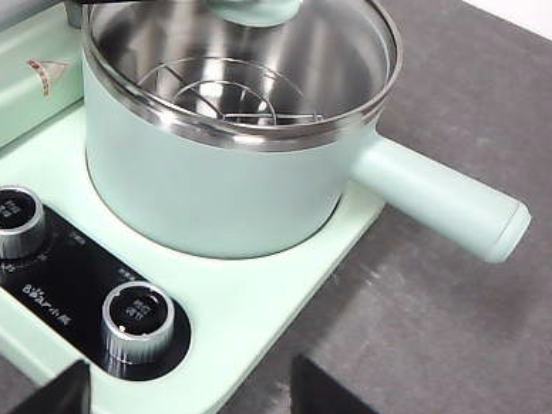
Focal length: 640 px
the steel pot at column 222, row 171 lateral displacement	0.6 in to the right
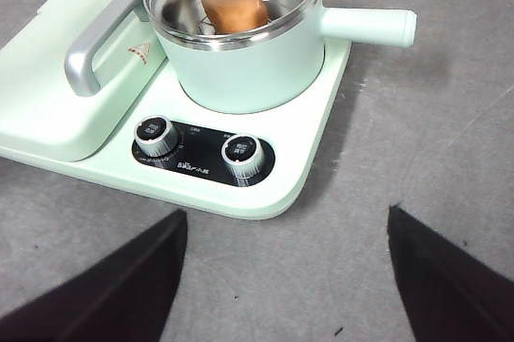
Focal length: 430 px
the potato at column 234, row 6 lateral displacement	1.8 in to the left
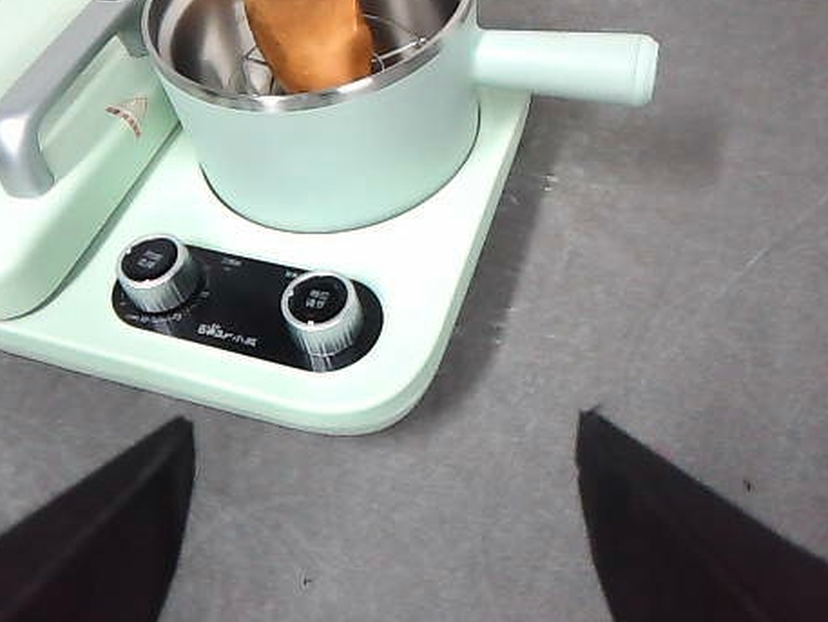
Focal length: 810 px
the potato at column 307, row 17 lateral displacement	1.4 in to the left
